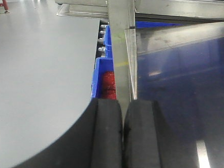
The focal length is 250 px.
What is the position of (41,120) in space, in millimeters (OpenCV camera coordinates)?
(-432, 224, 1589)

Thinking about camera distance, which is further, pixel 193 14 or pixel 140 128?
pixel 193 14

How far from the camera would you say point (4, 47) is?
2305mm

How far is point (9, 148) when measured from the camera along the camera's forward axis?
4.656 feet

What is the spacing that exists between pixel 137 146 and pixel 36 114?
1637 mm

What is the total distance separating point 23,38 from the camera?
8.107 feet

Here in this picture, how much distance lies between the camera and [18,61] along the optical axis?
7.108ft

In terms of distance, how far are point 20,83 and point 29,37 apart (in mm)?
781

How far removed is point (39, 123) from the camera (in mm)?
1569

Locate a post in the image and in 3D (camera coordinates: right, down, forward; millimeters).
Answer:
(118, 2), at (15, -182, 545)

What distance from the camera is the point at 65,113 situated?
1.622 m

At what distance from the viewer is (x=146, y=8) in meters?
0.603

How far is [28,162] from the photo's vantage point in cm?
7.2

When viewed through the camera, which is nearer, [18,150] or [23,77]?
[18,150]

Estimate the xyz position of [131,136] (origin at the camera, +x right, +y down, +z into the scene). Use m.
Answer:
(0.007, 0.018, 0.090)

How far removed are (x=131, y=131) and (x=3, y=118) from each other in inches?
65.27

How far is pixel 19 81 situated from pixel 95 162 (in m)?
1.971

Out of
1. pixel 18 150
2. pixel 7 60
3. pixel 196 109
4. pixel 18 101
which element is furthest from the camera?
pixel 7 60
